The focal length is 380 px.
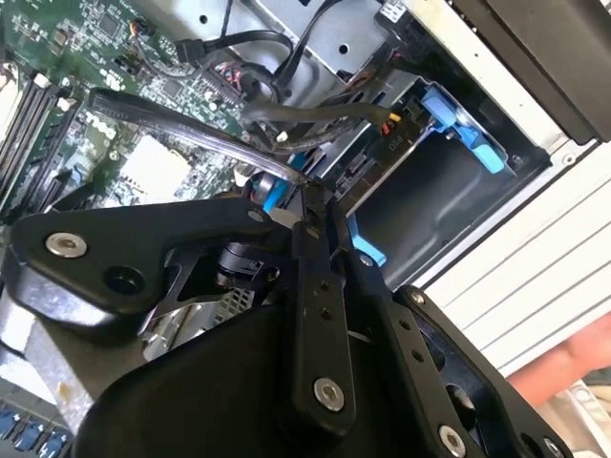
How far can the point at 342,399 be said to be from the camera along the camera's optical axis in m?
0.064

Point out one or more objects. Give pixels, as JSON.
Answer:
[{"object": "black cable", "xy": [192, 129]}]

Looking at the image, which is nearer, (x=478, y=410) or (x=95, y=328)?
(x=95, y=328)

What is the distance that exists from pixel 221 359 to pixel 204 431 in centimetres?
1.5

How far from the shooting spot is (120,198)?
33.4 cm

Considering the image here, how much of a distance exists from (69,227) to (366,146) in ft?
0.450

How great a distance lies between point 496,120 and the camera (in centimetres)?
15.9

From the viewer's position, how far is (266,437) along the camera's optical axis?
0.060 metres

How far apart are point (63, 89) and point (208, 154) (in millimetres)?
118

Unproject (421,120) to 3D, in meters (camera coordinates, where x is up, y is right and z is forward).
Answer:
(0.049, 0.053, 0.170)

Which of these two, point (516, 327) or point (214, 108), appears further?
point (516, 327)

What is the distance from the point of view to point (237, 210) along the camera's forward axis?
10.8 centimetres

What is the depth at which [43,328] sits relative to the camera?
64 mm

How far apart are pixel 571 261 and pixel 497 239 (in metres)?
0.081

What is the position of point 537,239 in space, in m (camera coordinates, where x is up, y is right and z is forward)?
(-0.010, 0.225, 0.360)

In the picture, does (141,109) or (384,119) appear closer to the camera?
(141,109)

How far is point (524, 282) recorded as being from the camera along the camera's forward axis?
0.383 meters

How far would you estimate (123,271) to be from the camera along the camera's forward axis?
72mm
